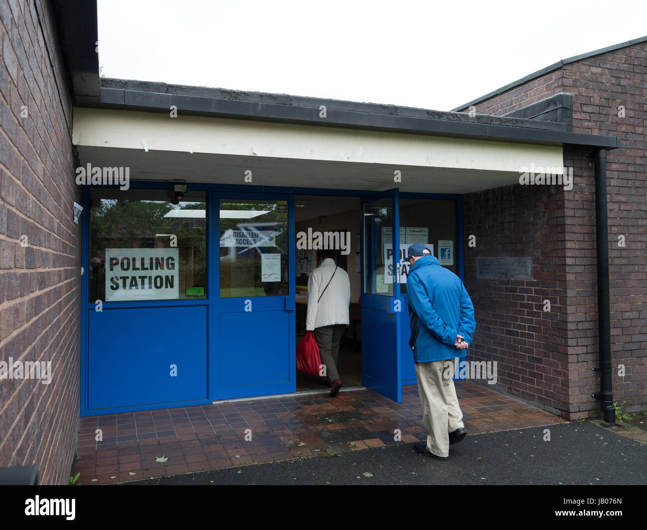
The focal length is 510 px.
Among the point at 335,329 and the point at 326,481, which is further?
the point at 335,329

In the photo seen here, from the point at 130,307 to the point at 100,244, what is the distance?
2.38 ft

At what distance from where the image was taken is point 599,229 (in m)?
5.09

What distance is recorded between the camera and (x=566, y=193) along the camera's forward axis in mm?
5125

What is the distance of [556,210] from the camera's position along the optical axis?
5223 millimetres

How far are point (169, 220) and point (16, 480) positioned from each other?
15.8ft

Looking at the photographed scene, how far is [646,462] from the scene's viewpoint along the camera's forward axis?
4.10 m

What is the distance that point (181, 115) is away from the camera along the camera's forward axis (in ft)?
12.8

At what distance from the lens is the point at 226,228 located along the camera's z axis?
579cm

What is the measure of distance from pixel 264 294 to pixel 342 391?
1538 millimetres

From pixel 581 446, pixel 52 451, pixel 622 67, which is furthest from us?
pixel 622 67

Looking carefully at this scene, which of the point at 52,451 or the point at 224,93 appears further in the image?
the point at 224,93

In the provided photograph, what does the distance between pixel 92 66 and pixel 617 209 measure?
5071 millimetres

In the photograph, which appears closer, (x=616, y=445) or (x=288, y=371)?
(x=616, y=445)

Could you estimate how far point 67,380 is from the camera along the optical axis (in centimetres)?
333

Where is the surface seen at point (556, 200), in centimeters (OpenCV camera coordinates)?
(240, -66, 522)

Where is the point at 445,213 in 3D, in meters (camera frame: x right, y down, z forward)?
(1.63, -0.69, 6.78)

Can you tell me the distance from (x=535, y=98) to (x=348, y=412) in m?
3.98

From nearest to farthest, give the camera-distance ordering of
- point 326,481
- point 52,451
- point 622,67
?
1. point 52,451
2. point 326,481
3. point 622,67

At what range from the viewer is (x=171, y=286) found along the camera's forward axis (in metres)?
5.57

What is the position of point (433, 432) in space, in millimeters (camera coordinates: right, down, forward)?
(902, 1369, 4148)

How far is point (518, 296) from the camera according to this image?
5.77 m

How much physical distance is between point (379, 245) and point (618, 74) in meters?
3.16
